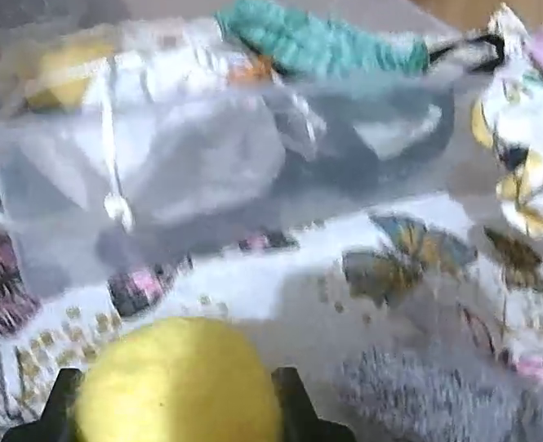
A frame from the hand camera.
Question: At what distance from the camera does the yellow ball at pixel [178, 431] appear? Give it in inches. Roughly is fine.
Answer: Maybe 3 in.

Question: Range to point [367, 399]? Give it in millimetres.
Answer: The depth is 155 mm.

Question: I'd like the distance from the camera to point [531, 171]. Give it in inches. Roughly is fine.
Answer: That's 6 in.

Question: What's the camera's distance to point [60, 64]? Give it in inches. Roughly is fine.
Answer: 8 in or so.

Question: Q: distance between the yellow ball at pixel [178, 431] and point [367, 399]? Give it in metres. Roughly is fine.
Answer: I get 0.09 m.

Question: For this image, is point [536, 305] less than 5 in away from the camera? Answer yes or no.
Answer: no

